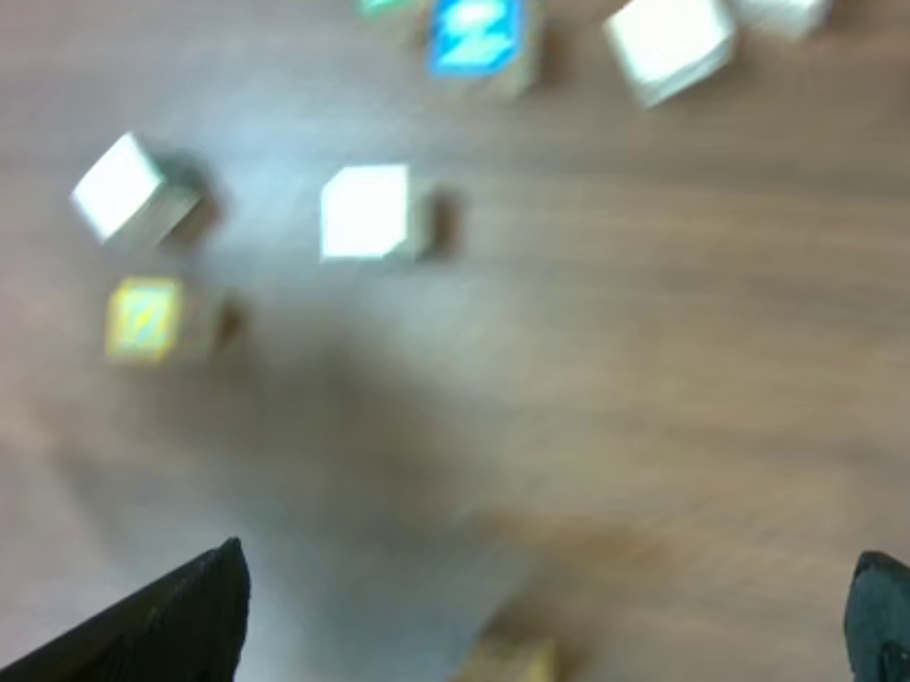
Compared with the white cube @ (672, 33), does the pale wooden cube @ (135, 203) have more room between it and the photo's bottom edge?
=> No
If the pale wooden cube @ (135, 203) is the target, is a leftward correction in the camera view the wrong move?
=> No
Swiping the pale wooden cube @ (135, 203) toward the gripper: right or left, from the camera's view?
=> Right
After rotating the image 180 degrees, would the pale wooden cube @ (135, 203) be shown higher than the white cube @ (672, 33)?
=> Yes
